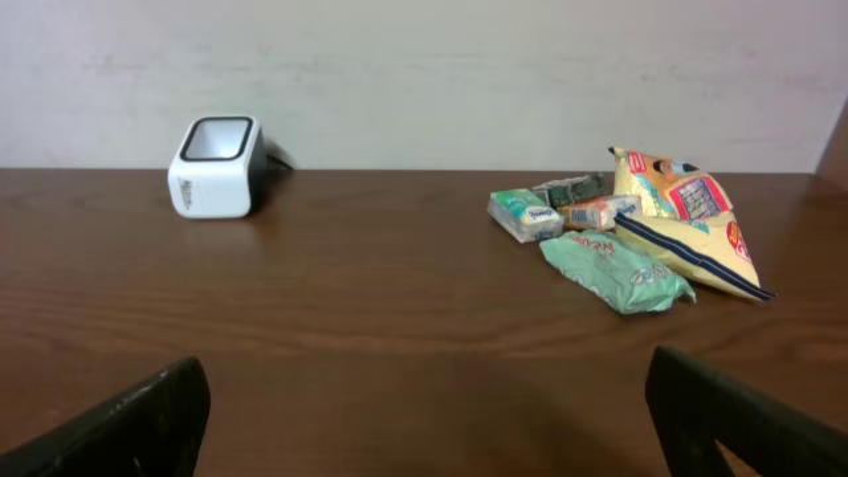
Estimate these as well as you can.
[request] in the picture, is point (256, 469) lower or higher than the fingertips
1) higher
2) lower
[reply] 2
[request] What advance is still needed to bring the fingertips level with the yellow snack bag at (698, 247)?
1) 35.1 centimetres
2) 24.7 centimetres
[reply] 2
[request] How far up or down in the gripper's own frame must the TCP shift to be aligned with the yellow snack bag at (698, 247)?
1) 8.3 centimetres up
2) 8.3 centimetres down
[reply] 2
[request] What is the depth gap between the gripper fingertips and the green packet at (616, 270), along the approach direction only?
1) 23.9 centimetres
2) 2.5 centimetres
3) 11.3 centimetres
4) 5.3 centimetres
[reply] 1
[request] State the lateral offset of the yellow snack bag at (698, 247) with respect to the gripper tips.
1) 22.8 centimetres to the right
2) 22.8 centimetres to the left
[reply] 1
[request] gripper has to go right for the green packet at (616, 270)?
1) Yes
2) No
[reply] 1
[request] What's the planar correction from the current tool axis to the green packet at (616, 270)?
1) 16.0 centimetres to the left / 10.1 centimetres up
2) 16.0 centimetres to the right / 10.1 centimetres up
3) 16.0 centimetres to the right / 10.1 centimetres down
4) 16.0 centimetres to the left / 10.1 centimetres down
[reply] 3
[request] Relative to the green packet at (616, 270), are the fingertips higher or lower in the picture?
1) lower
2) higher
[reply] 1
